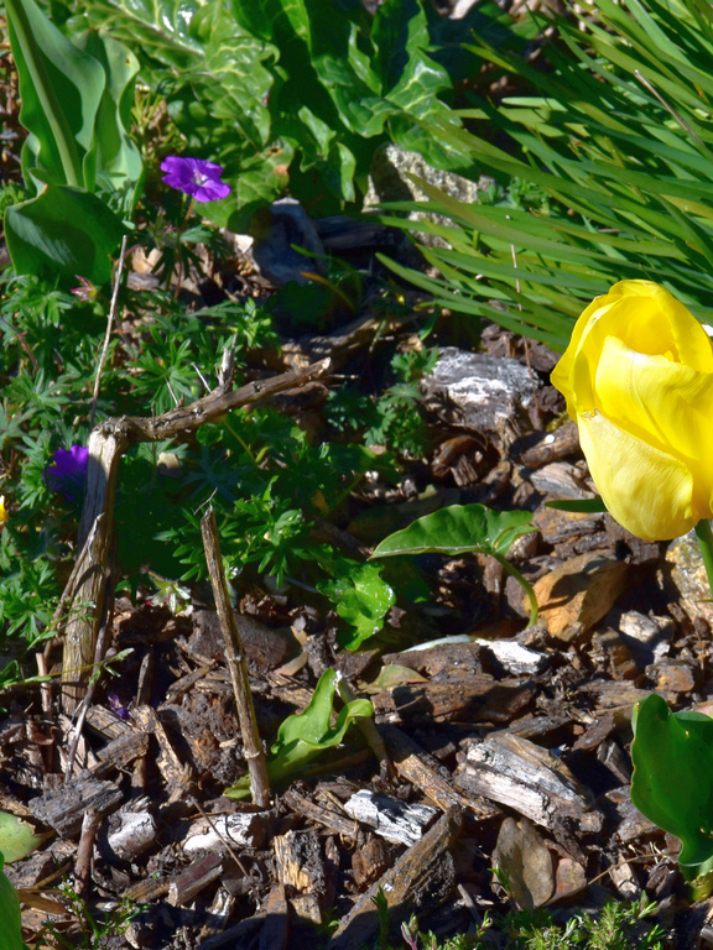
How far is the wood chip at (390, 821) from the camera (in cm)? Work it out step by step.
Edges: (343, 806), (428, 828)
True span: about 3.1 cm
Span in pixels = sqrt((428 - 343)^2 + (828 - 806)^2) = 88 px
Focal length: about 4330 px
Depth = focal length * true span / span in pixels = 4330 * 3.1 / 88 = 152.5 cm
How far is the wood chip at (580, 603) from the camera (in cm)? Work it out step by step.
Edges: (532, 588), (623, 588)
True span: about 3.3 cm
Span in pixels = 623 - 532 = 91 px
Depth = focal length * true span / span in pixels = 4330 * 3.3 / 91 = 157.0 cm
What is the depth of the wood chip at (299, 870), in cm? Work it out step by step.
Edges: (294, 830), (309, 921)
True span: about 3.2 cm
Span in pixels = sqrt((309 - 294)^2 + (921 - 830)^2) = 92 px
Depth = focal length * true span / span in pixels = 4330 * 3.2 / 92 = 150.6 cm
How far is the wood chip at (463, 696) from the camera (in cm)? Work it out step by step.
Edges: (371, 699), (534, 697)
True span: about 5.8 cm
Span in pixels = sqrt((534 - 371)^2 + (699 - 697)^2) = 163 px
Depth = focal length * true span / span in pixels = 4330 * 5.8 / 163 = 154.1 cm
